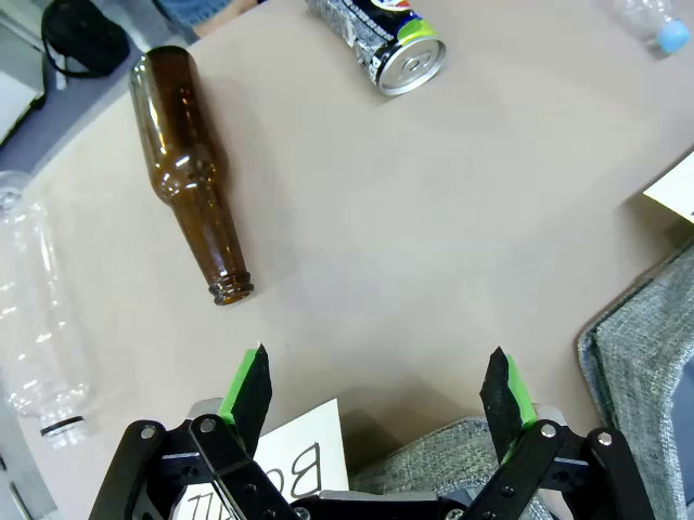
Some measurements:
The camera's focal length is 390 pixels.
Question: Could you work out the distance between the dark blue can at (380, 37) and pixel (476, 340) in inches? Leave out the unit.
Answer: 7.6

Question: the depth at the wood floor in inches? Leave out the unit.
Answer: no wood floor in this image

